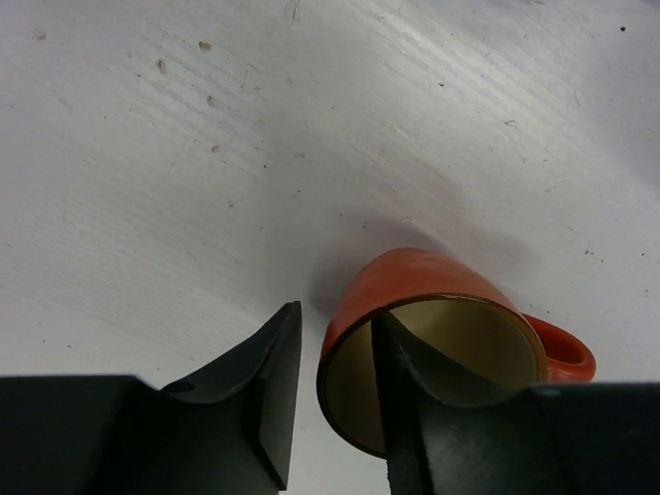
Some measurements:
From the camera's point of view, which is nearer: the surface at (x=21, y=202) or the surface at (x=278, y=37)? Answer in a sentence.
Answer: Of the surface at (x=21, y=202) and the surface at (x=278, y=37), nearest the camera position is the surface at (x=278, y=37).
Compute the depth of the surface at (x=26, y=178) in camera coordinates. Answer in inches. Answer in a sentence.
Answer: The camera sees the surface at (x=26, y=178) at a depth of 5.5 in.
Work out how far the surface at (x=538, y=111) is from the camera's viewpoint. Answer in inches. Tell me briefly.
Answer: The surface at (x=538, y=111) is at a depth of 5.1 in.
